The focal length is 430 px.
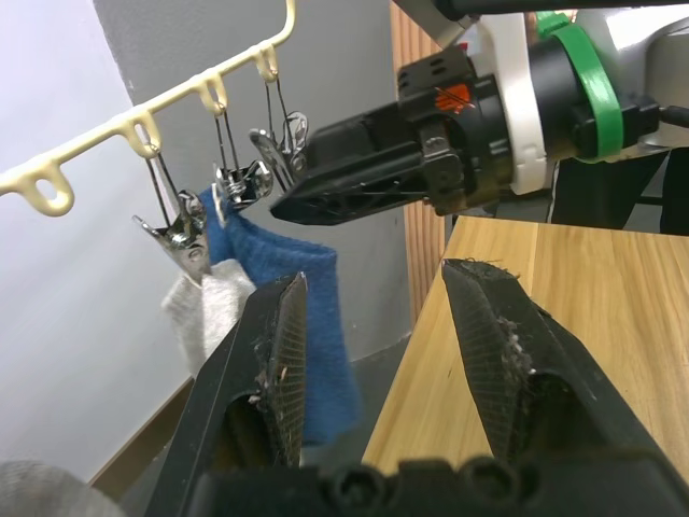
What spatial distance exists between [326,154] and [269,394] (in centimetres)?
12.7

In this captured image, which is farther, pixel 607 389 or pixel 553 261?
pixel 553 261

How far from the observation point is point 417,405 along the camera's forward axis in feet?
1.06

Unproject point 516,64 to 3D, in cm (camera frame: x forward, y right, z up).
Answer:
(15.3, 5.9, 6.8)

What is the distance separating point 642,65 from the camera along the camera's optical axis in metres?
0.15

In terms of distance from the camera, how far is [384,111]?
170mm

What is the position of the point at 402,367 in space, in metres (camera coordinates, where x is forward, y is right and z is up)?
(0.353, 0.042, -0.094)

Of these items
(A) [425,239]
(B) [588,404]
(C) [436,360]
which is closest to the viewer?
(B) [588,404]

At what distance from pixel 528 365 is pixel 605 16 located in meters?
0.15

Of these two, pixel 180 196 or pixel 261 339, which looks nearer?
pixel 261 339

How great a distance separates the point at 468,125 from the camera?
160mm

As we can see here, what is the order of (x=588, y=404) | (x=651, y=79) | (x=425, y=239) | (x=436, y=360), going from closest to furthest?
(x=588, y=404) → (x=651, y=79) → (x=436, y=360) → (x=425, y=239)

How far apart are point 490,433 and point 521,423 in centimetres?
1.3

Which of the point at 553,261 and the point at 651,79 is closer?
the point at 651,79

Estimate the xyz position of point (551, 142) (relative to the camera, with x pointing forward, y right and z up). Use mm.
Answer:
(161, 75, 42)

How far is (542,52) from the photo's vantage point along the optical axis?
156 millimetres

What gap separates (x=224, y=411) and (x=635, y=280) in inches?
18.50

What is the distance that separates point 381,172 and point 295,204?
39 mm

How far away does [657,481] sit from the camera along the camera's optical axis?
0.05m

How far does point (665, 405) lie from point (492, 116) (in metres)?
0.28

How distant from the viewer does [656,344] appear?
35.5 cm

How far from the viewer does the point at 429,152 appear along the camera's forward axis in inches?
6.21

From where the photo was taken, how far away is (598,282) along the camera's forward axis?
0.42 meters
